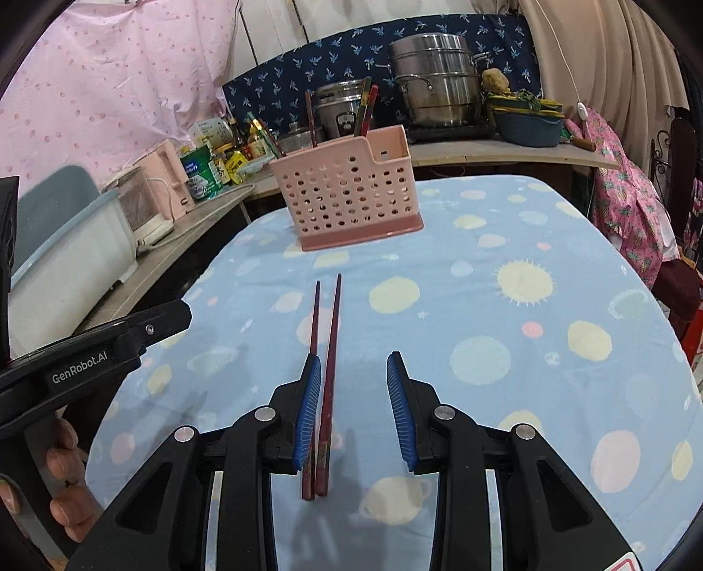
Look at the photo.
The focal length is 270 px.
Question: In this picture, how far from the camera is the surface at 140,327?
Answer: About 10.3 centimeters.

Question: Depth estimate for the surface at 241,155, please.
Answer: About 93.9 centimeters.

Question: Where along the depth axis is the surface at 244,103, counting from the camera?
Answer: About 101.2 centimeters.

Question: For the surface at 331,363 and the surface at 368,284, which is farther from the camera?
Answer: The surface at 368,284.

